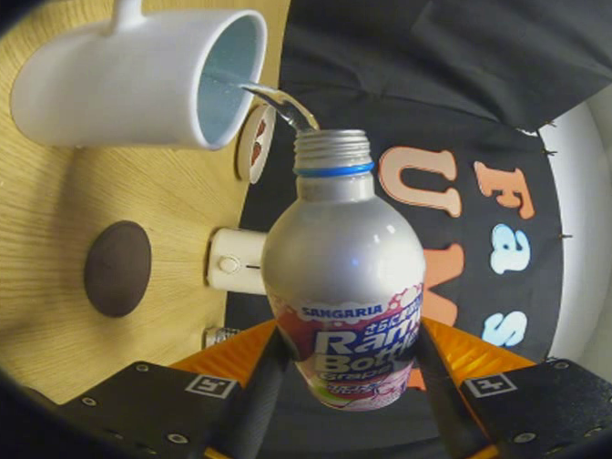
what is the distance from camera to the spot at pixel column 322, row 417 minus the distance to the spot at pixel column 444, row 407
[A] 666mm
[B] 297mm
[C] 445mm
[A]
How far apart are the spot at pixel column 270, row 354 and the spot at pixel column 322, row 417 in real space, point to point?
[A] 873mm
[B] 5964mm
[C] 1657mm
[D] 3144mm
[A]
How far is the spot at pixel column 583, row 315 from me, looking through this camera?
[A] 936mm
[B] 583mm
[A]
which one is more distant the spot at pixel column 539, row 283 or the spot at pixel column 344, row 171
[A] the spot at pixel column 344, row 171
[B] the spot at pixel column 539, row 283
[B]
